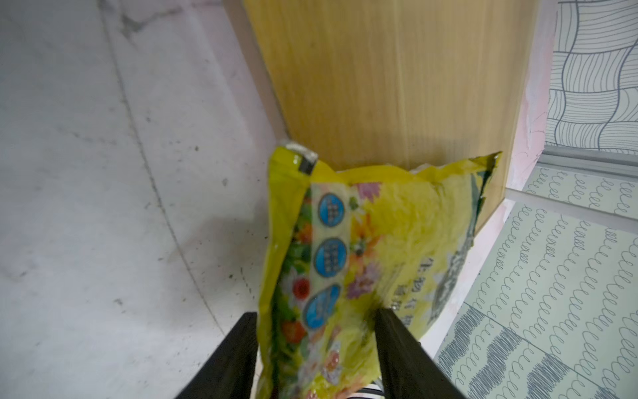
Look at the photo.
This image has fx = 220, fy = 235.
What depth would a depth sensor at the camera report for the fertilizer bag at [372, 241], in cm?
Answer: Roughly 7.9 cm.
how much further back is pixel [382, 352] compared to pixel [92, 151]
Use cm.
Answer: Roughly 2.1 cm.
Pixel [417, 44] or pixel [97, 161], which one's closer?
Answer: Pixel [97, 161].
What's the camera's distance to pixel [96, 35], in cm?
Answer: Roughly 6.3 cm.
Distance of the fertilizer bag at [372, 241] relative to pixel [97, 257], in cm?
Answer: Roughly 9.6 cm.
If I'm looking through this camera, how far away is pixel [83, 113], in cm?
Answer: Roughly 6.6 cm.
Please report the distance between the lens and pixel [97, 257]. Use cm.
Answer: Roughly 7.7 cm.
